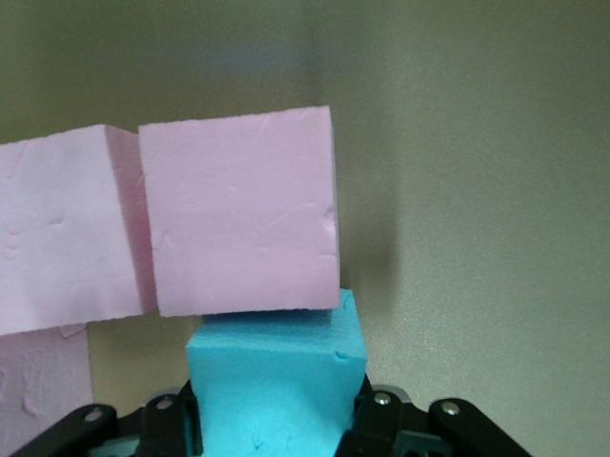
Would you mind estimating how wide the pink block seen at (240,188) is? (in m) Answer in a sentence.
In reality, the pink block seen at (240,188) is 0.058m wide.

what's the real distance the light blue block seen at (278,375) to the pink block seen at (240,188)
(in m) Answer in a sentence.
The segment joining the light blue block seen at (278,375) and the pink block seen at (240,188) has a length of 0.061m.

